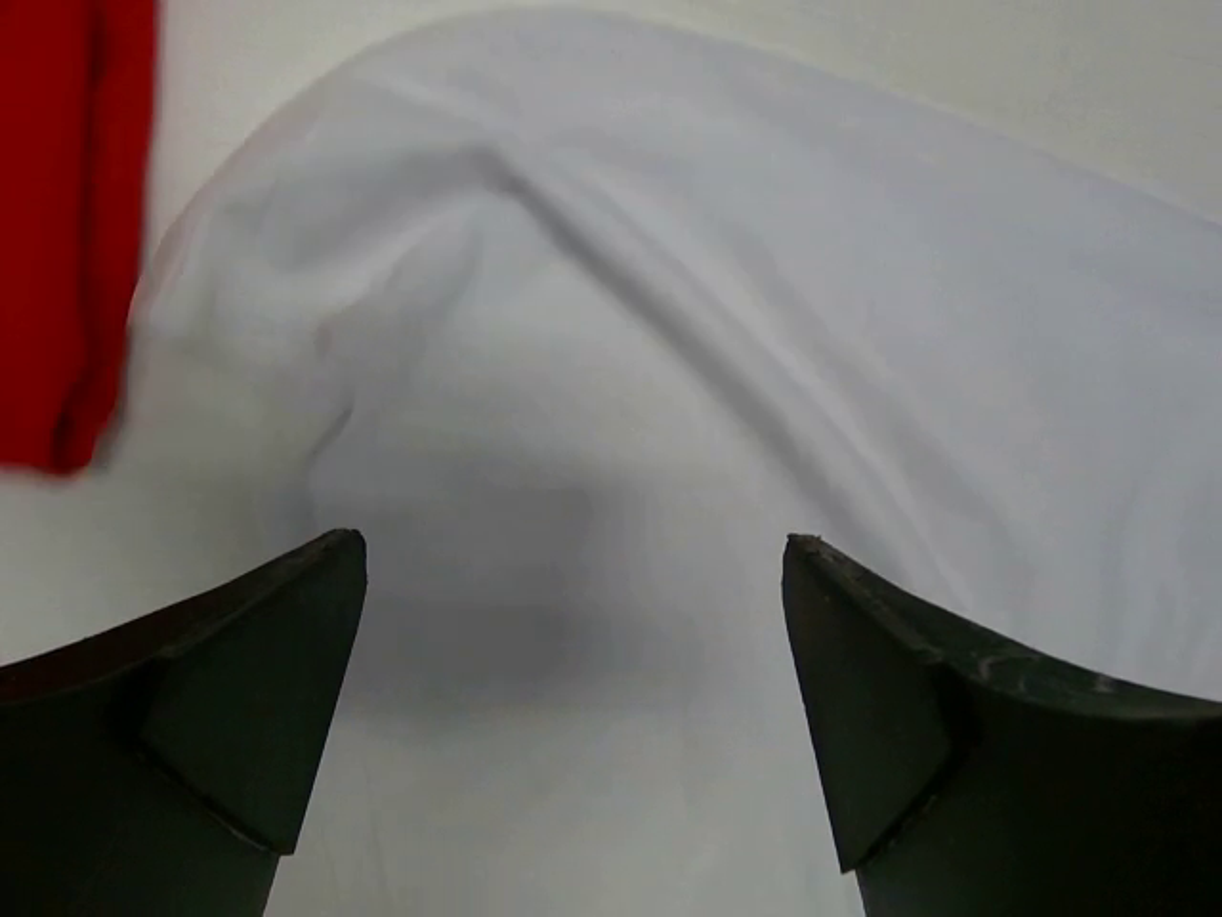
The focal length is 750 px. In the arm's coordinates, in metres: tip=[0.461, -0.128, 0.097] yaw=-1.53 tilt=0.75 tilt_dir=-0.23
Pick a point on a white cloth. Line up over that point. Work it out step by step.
White cloth: pixel (596, 304)
Where the gripper would land: (518, 478)
Gap right in the picture ≈ 0.024 m
Gap up in the picture ≈ 0.051 m
Picture right, in the arm's axes = (cos(yaw), sin(yaw)) = (cos(-1.53), sin(-1.53)) = (0.041, -0.999)
Picture up, in the arm's axes = (-sin(yaw), cos(yaw)) = (0.999, 0.041)
Move = gap right · picture right + gap up · picture up = 0.024 · (0.041, -0.999) + 0.051 · (0.999, 0.041) = (0.052, -0.022) m
Target = tip + move = (0.461, -0.128) + (0.052, -0.022) = (0.513, -0.150) m
Distance to move = √(0.052² + (-0.022)²) = 0.056 m
Lined up before the move (within 0.02 m)? 0.056 ≥ 0.02, so no
